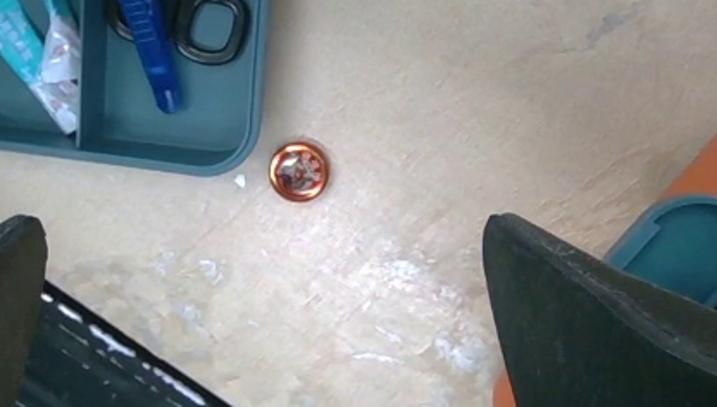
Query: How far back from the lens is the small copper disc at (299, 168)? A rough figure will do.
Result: 32cm
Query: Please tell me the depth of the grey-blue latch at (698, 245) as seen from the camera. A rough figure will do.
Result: 21cm
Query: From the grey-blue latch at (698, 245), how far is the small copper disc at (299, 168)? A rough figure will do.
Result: 16cm
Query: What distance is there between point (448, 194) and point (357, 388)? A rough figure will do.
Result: 10cm
